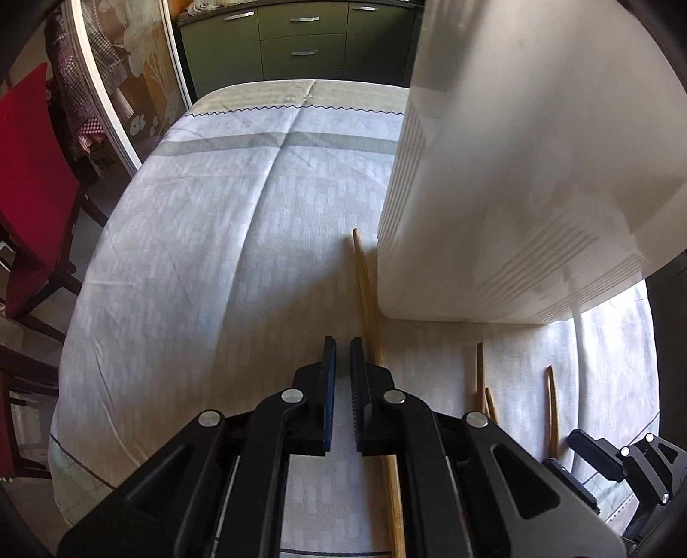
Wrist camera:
### What's the distance between pixel (211, 302) and pixel (247, 81)? (in cm) Round it.
155 centimeters

### Of pixel (253, 193) and pixel (247, 81), is the latter farther from the camera? Reply YES or NO.
YES

### Which sits closer to the camera, pixel (446, 356) or pixel (382, 469), in this frame?
pixel (382, 469)

### the depth at pixel (150, 410)? (in cm) Round it.
11 centimeters

### Compute the depth of pixel (211, 302) in camera coordinates. (in cm) Round it.
13 centimeters

### Pixel (445, 380) — depth? (in cm) Round it.
12 centimeters

